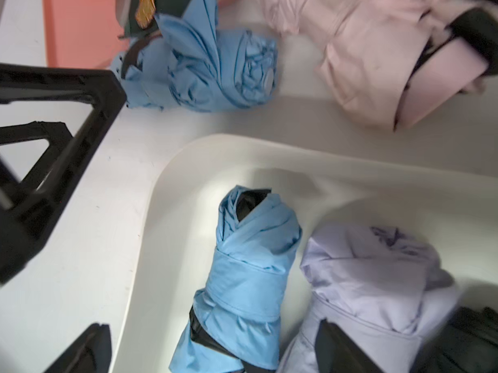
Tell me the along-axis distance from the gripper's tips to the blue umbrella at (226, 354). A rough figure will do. 4 cm
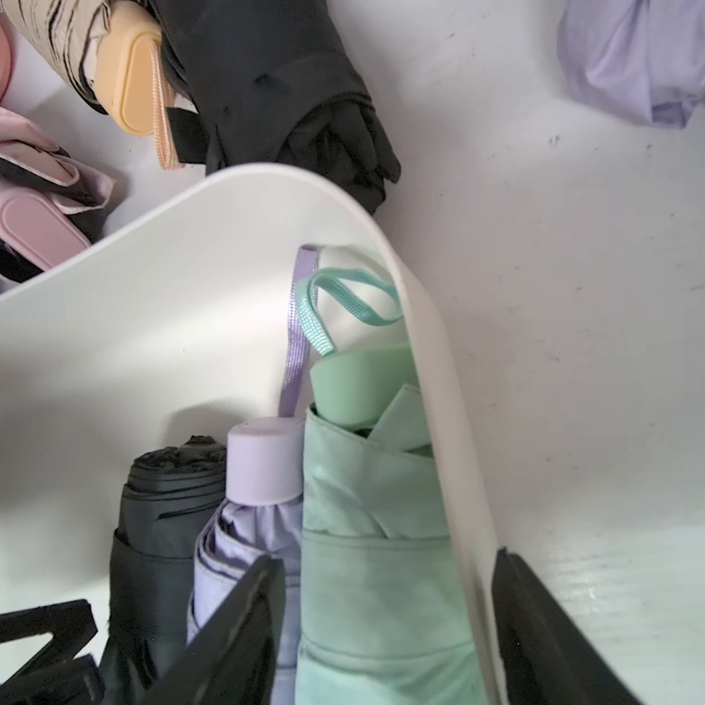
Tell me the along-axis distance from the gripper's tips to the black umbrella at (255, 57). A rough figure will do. 10 cm
